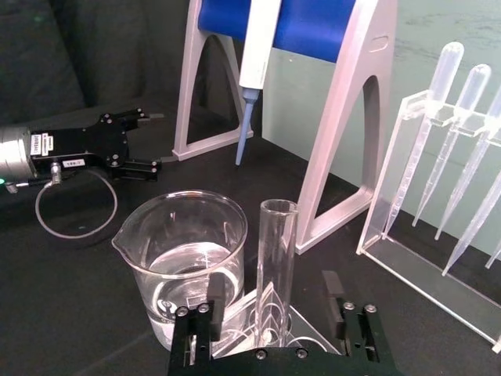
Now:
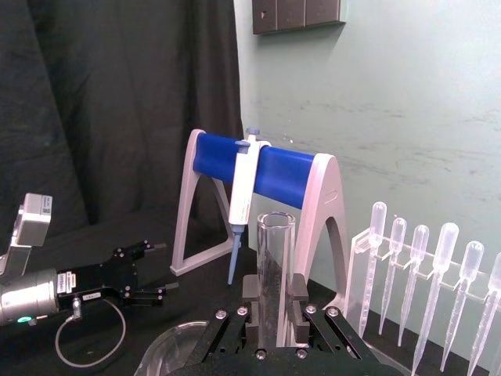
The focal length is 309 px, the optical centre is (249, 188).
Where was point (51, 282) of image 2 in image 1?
[20, 140]
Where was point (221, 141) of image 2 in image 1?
out of view
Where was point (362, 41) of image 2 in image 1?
out of view
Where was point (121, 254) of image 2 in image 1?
[109, 121]
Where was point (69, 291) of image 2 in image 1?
[45, 153]
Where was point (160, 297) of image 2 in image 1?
[154, 170]
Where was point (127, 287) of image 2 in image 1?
[115, 156]
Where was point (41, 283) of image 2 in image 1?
[8, 141]
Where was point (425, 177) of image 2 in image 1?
[488, 60]
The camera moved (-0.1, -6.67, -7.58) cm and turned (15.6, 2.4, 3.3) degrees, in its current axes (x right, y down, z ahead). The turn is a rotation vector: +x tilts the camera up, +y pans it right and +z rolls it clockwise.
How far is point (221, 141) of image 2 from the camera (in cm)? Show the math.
In image 1: out of view, so can't triangulate
Estimated depth ≈ 51.3 cm
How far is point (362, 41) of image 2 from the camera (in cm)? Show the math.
In image 1: out of view, so can't triangulate
Estimated depth ≈ 67.1 cm
